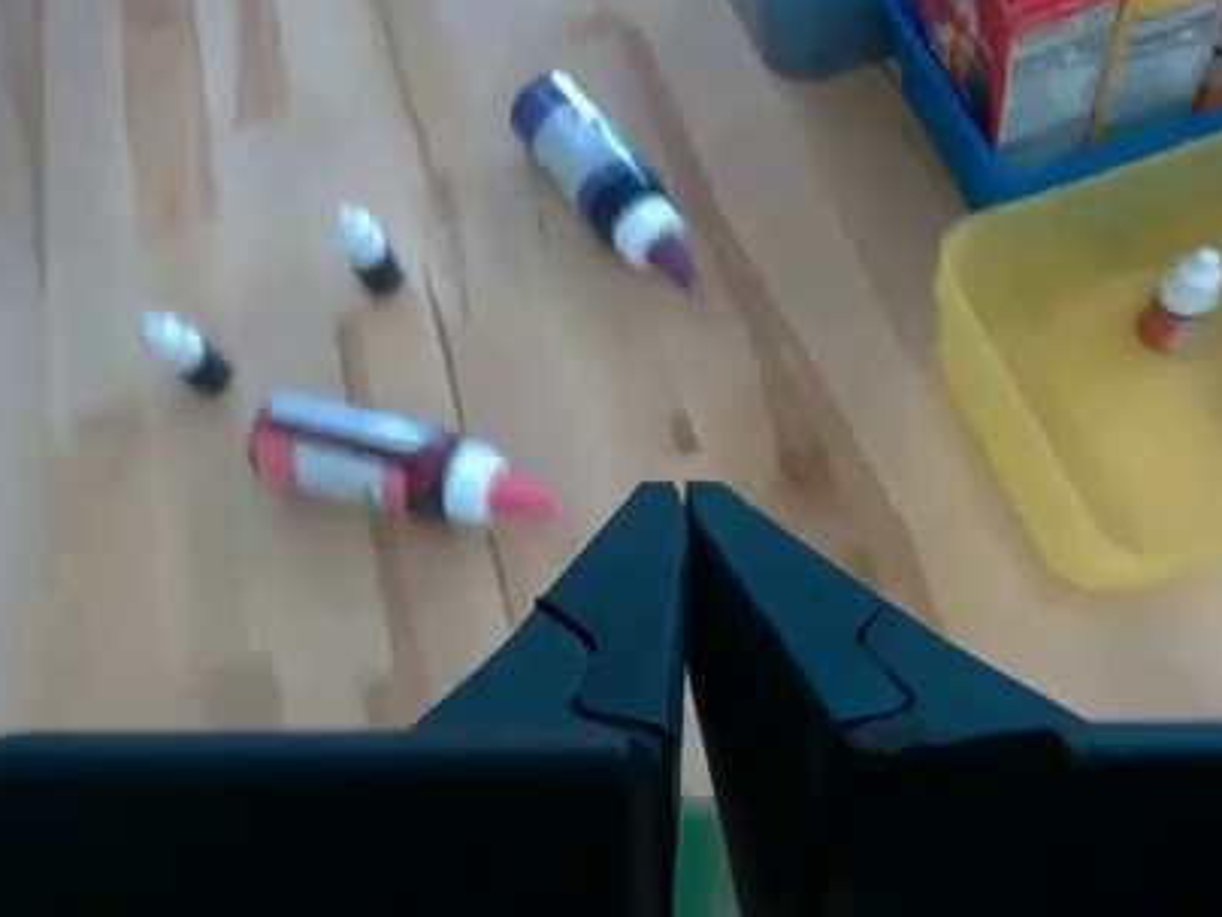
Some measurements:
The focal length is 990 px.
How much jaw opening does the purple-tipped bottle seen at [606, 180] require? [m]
I'd estimate 0.032 m.

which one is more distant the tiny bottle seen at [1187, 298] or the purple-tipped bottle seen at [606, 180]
The purple-tipped bottle is more distant.

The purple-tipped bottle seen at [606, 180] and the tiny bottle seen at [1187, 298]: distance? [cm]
Just about 21.6 cm.

